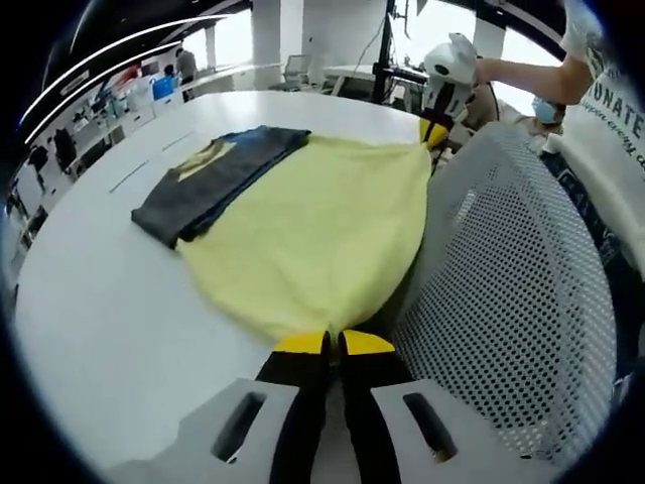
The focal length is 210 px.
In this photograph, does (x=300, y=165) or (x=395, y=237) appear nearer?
(x=395, y=237)

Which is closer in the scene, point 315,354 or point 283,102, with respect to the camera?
point 315,354

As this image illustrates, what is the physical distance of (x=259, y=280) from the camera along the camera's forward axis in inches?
6.77

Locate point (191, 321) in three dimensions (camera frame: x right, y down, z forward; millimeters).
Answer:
(-132, 76, 160)

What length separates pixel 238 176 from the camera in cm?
29.0

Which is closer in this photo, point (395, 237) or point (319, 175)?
point (395, 237)

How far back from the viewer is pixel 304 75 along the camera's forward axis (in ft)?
8.02

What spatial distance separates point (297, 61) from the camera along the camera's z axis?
2409 millimetres

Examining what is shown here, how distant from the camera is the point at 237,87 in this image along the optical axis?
2243mm

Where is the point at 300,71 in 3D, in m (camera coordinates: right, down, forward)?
(-0.474, -2.590, 2.486)

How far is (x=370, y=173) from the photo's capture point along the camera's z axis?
270 mm

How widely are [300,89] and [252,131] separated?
2.95 meters

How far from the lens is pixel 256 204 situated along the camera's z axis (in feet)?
0.83

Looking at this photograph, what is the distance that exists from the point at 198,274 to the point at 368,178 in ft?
0.75

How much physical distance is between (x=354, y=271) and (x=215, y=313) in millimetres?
133

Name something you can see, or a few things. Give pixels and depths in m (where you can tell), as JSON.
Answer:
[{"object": "mesh chair", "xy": [515, 281]}, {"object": "white table", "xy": [101, 303]}, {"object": "yellow garment", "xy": [312, 232], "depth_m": 0.206}]

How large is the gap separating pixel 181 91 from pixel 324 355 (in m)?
2.88

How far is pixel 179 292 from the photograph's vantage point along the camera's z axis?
0.576 ft
